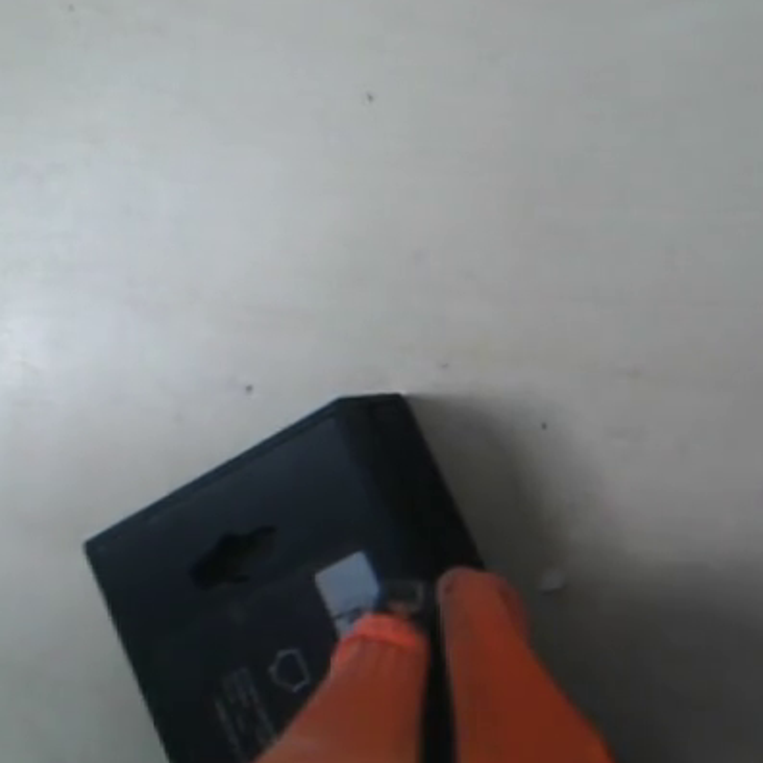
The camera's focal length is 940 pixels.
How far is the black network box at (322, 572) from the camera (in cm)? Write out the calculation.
Actual span ≈ 5.4 cm
Edges: (137, 677), (450, 500)
Apparent span = √((450 - 137)² + (677 - 500)²) = 360 px
Distance = focal length · actual span / apparent span = 940 · 5.4 / 360 = 14.1 cm
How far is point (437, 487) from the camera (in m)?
0.148
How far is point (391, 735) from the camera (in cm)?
8.0
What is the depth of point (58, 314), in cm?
18.1
